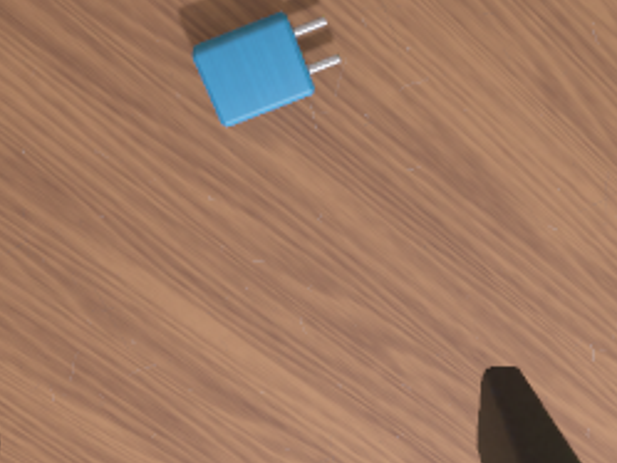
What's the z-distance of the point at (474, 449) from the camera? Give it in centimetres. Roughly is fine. 50 centimetres
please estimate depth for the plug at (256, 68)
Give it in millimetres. 378 millimetres
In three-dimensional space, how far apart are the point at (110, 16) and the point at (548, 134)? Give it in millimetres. 221 millimetres
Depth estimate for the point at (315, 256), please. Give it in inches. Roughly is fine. 17 inches
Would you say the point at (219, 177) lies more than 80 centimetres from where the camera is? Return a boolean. false
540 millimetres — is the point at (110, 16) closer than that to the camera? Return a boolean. true
